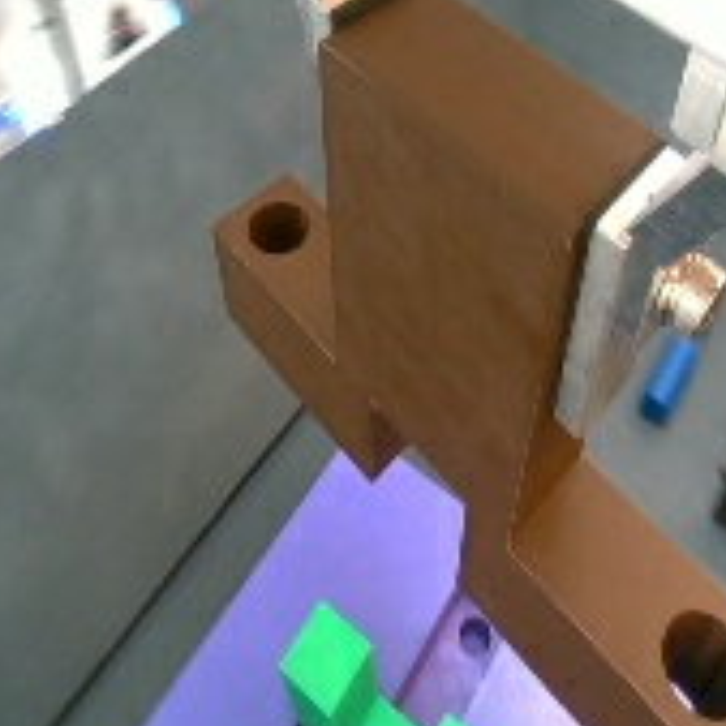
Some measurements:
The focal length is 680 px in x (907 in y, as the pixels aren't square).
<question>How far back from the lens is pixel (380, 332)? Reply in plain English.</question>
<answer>Relative to the camera, pixel (380, 332) sits at a depth of 16.6 centimeters.</answer>
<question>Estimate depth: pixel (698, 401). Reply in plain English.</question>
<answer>From where the picture was taken, pixel (698, 401) is about 47.9 centimeters away.</answer>
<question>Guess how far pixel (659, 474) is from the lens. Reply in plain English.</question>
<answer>The depth at pixel (659, 474) is 45.1 centimeters.</answer>
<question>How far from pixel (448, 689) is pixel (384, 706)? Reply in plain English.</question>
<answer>The real-world distance between pixel (384, 706) and pixel (448, 689) is approximately 4.7 centimeters.</answer>
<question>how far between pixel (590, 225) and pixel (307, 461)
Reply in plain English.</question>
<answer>The 3D distance between pixel (590, 225) and pixel (307, 461) comes to 38.9 centimeters.</answer>
